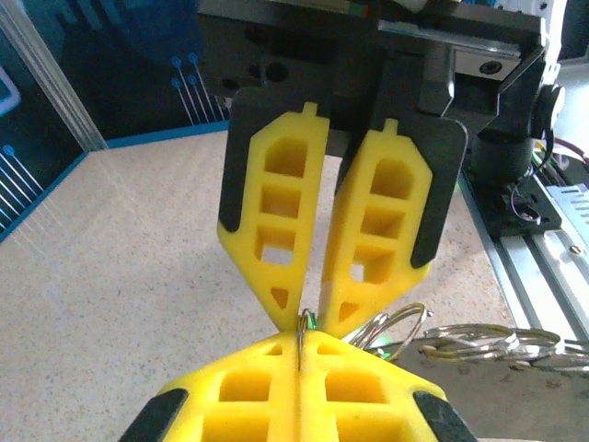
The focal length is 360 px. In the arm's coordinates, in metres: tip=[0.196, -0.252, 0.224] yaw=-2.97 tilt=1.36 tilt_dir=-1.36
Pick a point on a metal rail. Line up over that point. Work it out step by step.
Metal rail: at (552, 259)
Spot straight below the gripper: below the image
Gap right in the image ≈ 0.202 m
Gap up in the image ≈ 0.191 m
Image right, in the arm's axes = (cos(yaw), sin(yaw)) = (cos(-2.97), sin(-2.97)) = (-0.985, -0.171)
Image up, in the arm's axes = (-sin(yaw), cos(yaw)) = (0.171, -0.985)
Move = gap right · image right + gap up · image up = 0.202 · (-0.985, -0.171) + 0.191 · (0.171, -0.985) = (-0.166, -0.223) m
New position = tip + move = (0.196, -0.252) + (-0.166, -0.223) = (0.030, -0.475) m
Length of the move = √((-0.166)² + (-0.223)²) = 0.278 m
Lined up already (within 0.02 m)? 0.278 ≥ 0.02, so no
